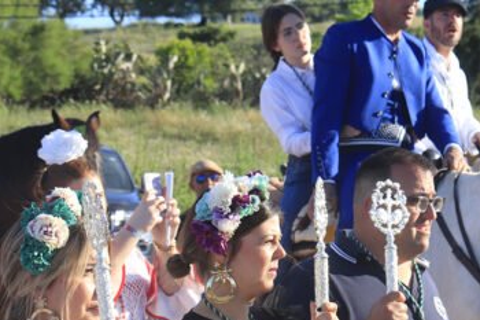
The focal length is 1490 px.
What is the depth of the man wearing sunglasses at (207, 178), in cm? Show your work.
Edge pixels: (191, 191), (218, 164)
Real size ≈ 22.4 cm
Size in the image = √((218 − 191)² + (191 − 164)²) = 38 px
Distance = focal length × real size / size in the image = 1490 × 22.4 / 38 = 878.3 cm
